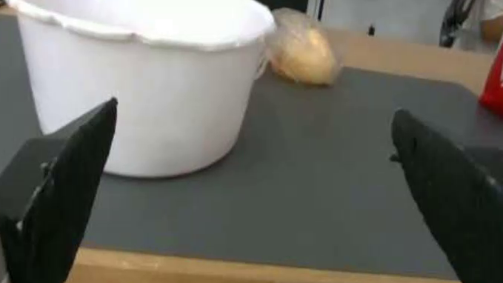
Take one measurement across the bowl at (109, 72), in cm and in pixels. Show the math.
Physical size ≈ 18.2 cm
Opposite edges: (27, 68), (255, 81)
Size in the image = √((255 - 27)² + (81 - 68)²) = 228 px
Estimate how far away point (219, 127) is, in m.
0.29
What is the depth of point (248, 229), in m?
0.26
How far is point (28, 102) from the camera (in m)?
0.35
